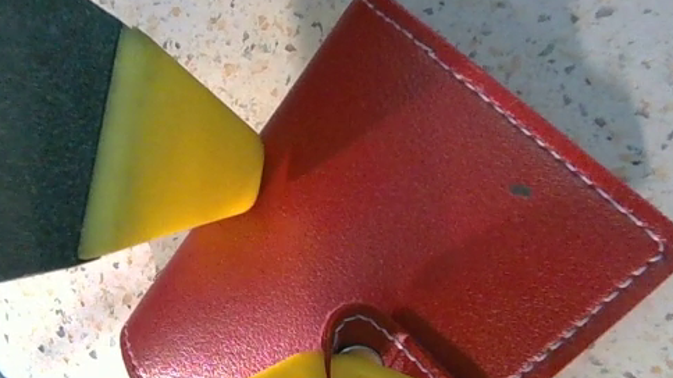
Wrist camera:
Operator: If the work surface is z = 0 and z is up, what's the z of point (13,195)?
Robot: 69 mm
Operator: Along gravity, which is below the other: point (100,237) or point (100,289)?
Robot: point (100,289)
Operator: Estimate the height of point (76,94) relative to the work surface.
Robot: 63 mm
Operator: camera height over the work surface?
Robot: 113 mm
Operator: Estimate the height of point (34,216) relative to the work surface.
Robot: 67 mm
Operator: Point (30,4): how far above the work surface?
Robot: 67 mm
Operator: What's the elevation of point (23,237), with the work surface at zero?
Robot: 68 mm
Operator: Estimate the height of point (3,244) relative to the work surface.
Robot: 70 mm
